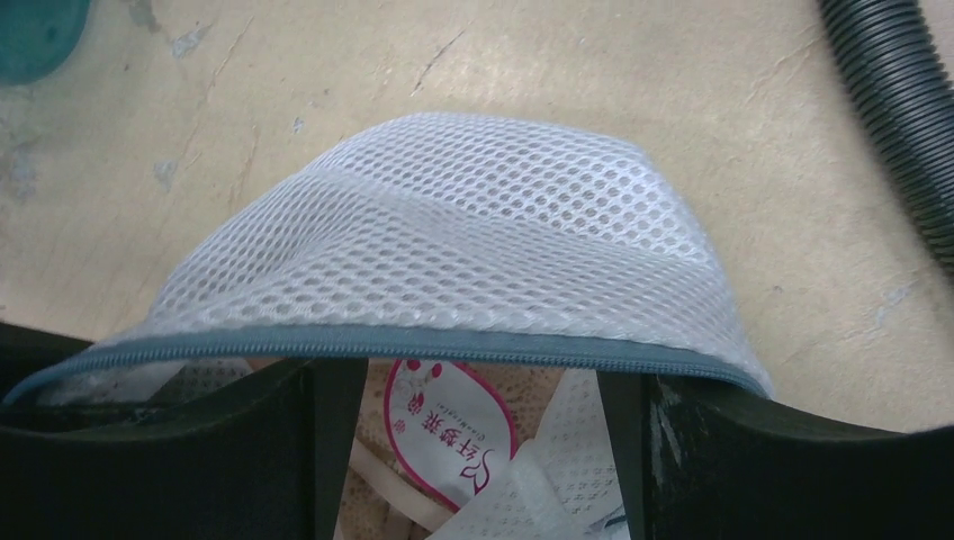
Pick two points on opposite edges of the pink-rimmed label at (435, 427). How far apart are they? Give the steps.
Physical size ≈ 5.2 cm
Opposite edges: (399, 466), (483, 378)
Size in the image = √((483 - 399)² + (466 - 378)²) = 122 px
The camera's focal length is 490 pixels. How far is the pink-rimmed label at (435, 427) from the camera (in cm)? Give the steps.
Distance from the camera = focal length · physical size / size in the image = 490 · 5.2 / 122 = 20.9 cm
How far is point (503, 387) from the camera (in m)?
0.196
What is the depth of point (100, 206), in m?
0.272
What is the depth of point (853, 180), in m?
0.174
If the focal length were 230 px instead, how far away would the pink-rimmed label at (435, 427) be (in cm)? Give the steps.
Distance from the camera = focal length · physical size / size in the image = 230 · 5.2 / 122 = 9.8 cm
